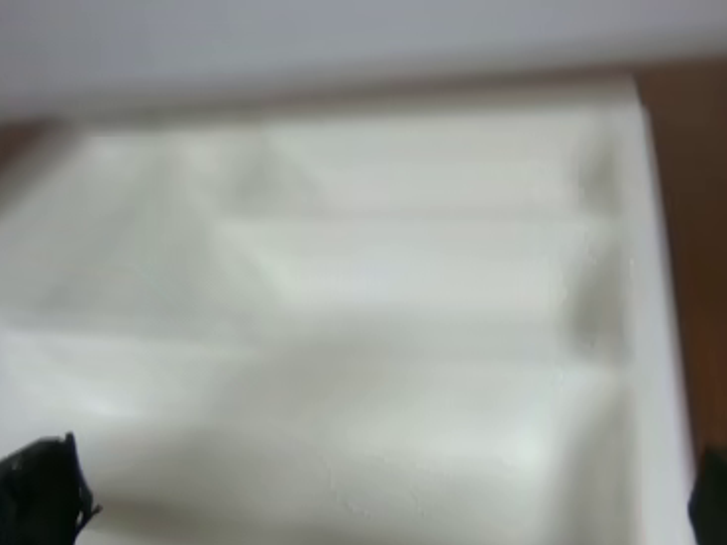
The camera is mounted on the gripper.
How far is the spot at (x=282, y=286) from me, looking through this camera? 37.4 centimetres.
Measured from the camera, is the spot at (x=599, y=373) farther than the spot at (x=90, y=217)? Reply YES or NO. NO.
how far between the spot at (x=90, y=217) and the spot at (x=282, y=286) 15.0 centimetres.
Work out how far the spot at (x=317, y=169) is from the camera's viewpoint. 45.7 centimetres.
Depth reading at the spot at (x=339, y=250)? 37.9 centimetres.
